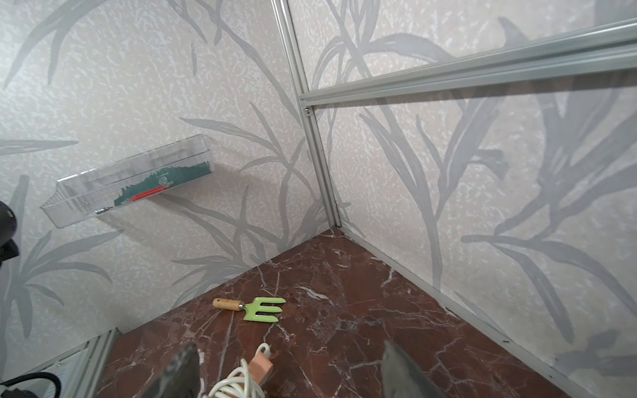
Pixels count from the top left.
Please report the distance between the lens and pixel column 67, row 276. I need it in cm. Number only.
Answer:
60.7
Please report the distance between the lens and pixel column 385, row 10. I need it in cm. Number only.
Answer:
43.9
Please report the distance between the lens and pixel column 543, row 380. I need it in cm. Number only.
Answer:
39.0
Please report the distance between the lens and pixel column 114, row 267. I need it in cm. Number only.
Answer:
65.2
Please report the distance between the lens and pixel column 76, row 18. I need it in cm. Number only.
Answer:
51.3
Please report the distance between the lens and pixel column 412, row 228. I need it in cm. Number only.
Answer:
58.8
Where along the depth axis is pixel column 134, row 341, counting from the camera in cm? Number only.
Answer:
62.4
How distant is pixel column 543, row 380 from pixel column 67, row 276 in cm? Number only.
Answer:
98.3
